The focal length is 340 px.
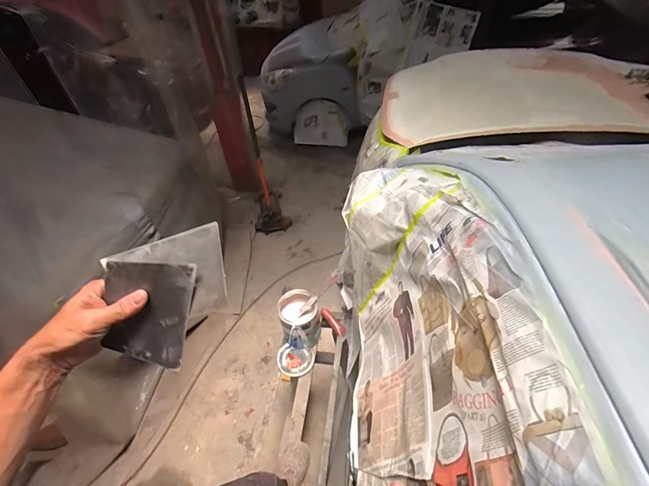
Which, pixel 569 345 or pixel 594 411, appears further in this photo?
pixel 569 345

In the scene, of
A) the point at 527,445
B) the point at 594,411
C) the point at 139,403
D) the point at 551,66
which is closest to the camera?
the point at 594,411

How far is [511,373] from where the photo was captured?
0.43 metres

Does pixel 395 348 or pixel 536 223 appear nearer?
pixel 536 223

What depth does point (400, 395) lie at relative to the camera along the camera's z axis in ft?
2.46

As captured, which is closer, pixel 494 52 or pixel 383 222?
pixel 383 222

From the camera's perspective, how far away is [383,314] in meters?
0.93

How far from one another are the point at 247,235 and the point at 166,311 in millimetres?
2415

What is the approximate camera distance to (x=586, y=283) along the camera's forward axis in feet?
1.36

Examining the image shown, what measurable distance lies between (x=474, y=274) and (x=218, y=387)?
1.88 metres

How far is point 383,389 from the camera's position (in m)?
0.81

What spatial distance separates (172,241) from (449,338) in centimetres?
49.2

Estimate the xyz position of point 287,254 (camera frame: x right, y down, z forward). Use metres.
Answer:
(-0.292, 0.092, 2.685)

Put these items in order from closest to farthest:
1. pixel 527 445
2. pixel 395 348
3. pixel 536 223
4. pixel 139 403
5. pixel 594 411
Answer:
pixel 594 411 < pixel 527 445 < pixel 536 223 < pixel 395 348 < pixel 139 403

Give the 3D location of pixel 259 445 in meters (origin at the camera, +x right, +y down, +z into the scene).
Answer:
(-0.232, 0.725, 1.211)

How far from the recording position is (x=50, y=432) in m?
1.69

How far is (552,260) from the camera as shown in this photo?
46.1cm

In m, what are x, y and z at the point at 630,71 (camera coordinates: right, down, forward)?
(1.434, -0.804, 1.584)

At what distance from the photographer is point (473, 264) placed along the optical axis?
58.1 cm

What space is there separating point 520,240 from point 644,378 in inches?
9.26

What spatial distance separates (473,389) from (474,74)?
175.3 centimetres

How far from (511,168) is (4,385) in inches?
32.91

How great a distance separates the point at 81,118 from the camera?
1959mm
